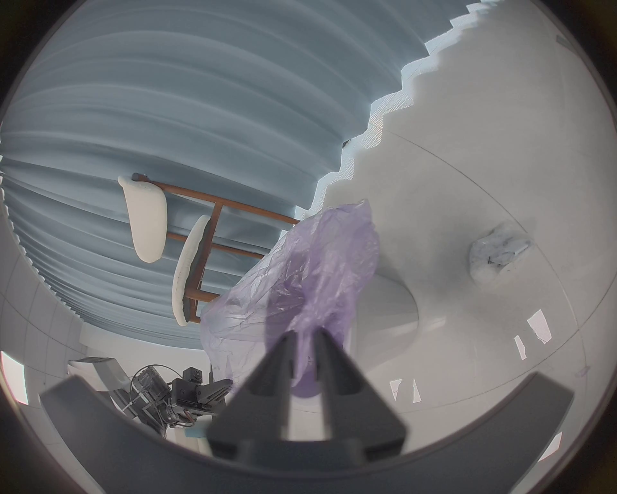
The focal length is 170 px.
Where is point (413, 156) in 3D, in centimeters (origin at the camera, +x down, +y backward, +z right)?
(-24.2, -36.4, 28.3)

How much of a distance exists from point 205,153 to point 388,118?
25.00 inches

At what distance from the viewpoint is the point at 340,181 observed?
0.600m

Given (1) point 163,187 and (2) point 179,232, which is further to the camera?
(2) point 179,232

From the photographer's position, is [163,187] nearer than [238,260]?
Yes

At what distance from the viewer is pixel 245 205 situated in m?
0.632

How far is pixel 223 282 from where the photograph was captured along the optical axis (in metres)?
1.014

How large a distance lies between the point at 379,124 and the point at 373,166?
18.2cm

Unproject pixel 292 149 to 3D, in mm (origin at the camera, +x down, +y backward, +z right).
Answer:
(-335, -521, -51)

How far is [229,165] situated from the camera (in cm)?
51.4

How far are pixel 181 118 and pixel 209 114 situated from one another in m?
0.103

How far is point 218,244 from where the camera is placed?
32.22 inches

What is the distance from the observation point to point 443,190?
0.960 feet

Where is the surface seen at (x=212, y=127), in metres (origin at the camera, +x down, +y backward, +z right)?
(-0.380, -0.412, -0.301)

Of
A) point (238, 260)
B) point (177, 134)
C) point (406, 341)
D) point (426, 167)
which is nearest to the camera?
point (406, 341)

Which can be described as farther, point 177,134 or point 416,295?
point 177,134

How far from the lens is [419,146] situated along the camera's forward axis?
35.0cm

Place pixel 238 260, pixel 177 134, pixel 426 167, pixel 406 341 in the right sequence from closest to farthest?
pixel 406 341 → pixel 426 167 → pixel 177 134 → pixel 238 260

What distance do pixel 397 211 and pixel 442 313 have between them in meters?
0.256

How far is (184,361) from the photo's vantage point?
2.315m

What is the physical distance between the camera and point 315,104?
1.352 feet

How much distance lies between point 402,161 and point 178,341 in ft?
11.111

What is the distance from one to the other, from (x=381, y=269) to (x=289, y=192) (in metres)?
0.466
